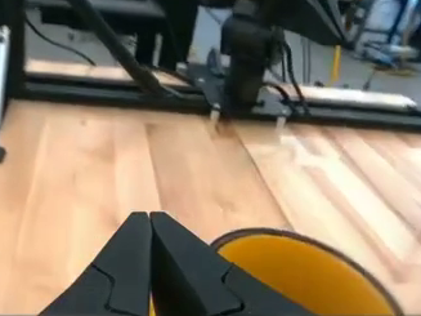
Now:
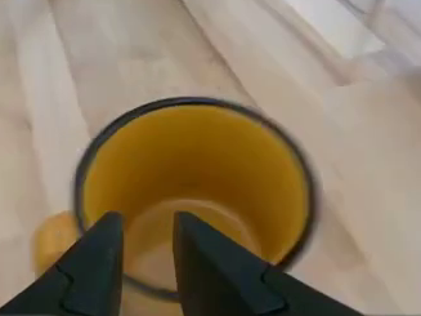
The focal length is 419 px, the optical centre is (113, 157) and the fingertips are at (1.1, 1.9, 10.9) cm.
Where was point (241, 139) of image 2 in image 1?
[323, 270]
